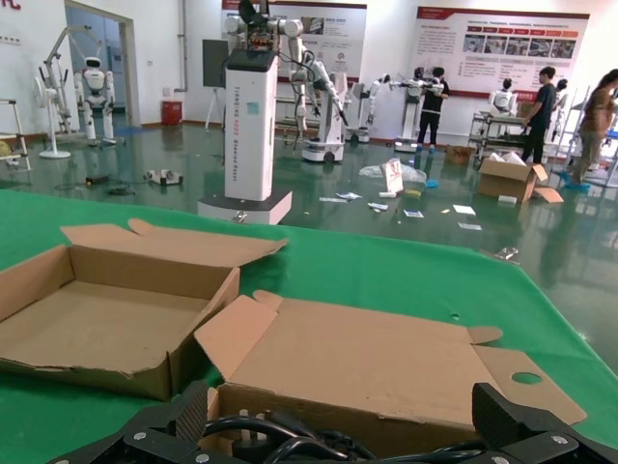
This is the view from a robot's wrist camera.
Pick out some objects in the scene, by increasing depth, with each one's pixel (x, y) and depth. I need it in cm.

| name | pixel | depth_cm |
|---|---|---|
| open brown cardboard box | [397, 385] | 32.3 |
| open brown cardboard box | [117, 308] | 46.7 |
| white robot | [257, 41] | 249.4 |
| white paper sheet | [464, 210] | 386.3 |
| open brown cardboard box | [497, 179] | 439.9 |
| white standing fan | [44, 97] | 468.8 |
| clear plastic bag | [408, 174] | 486.0 |
| white robot | [100, 84] | 512.3 |
| white robot | [328, 145] | 548.7 |
| white robot | [503, 101] | 549.4 |
| white humanoid robot | [559, 107] | 551.8 |
| red and white poster | [477, 49] | 609.1 |
| white humanoid robot | [415, 87] | 623.1 |
| red and white poster | [334, 32] | 640.1 |
| white robot | [355, 130] | 655.4 |
| red bin | [172, 111] | 667.1 |

